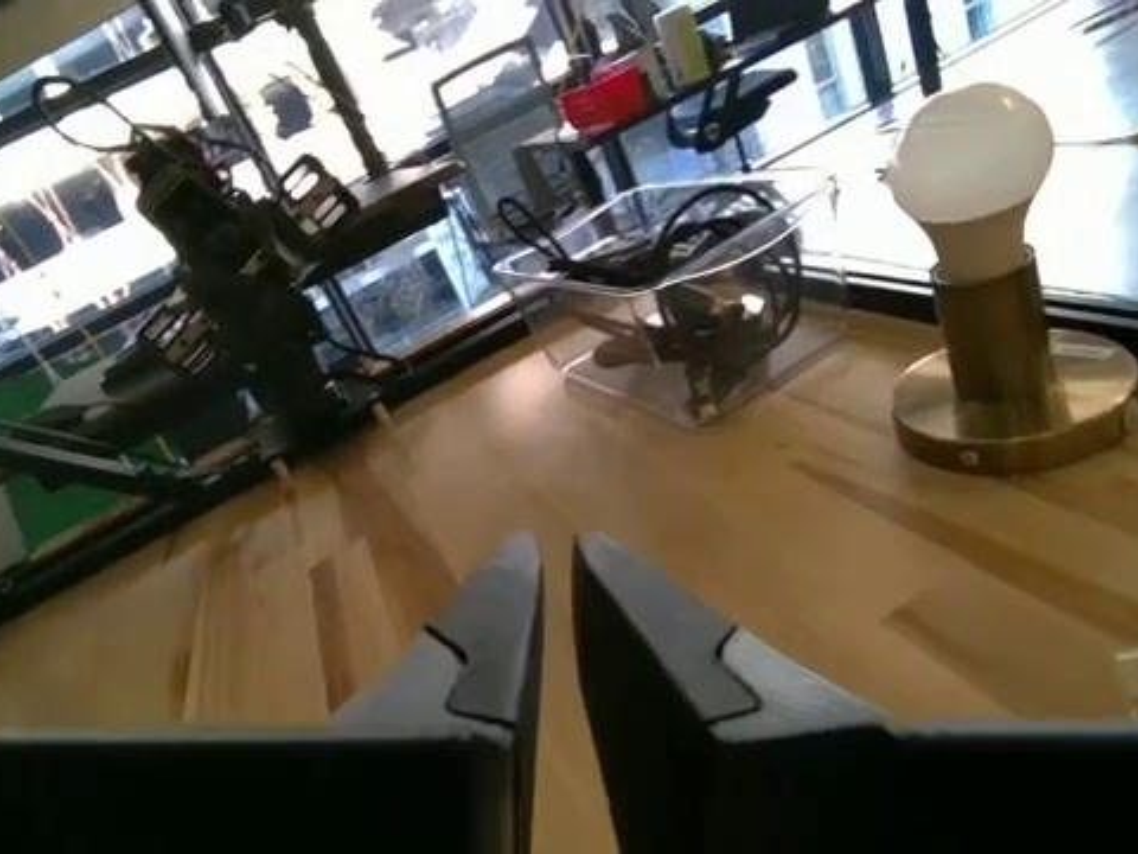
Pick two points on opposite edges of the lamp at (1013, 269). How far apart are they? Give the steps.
Physical size ≈ 15.3 cm
Edge pixels: (1008, 88), (1019, 469)
Apparent size = √((1019 - 1008)² + (469 - 88)²) = 381 px
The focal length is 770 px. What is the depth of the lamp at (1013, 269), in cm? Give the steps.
Depth = focal length × physical size / apparent size = 770 × 15.3 / 381 = 30.9 cm
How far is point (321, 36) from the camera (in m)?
1.435
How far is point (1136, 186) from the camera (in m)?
2.303
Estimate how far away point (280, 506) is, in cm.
66.1
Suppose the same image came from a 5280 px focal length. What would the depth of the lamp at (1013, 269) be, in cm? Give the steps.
Depth = focal length × physical size / apparent size = 5280 × 15.3 / 381 = 212.0 cm
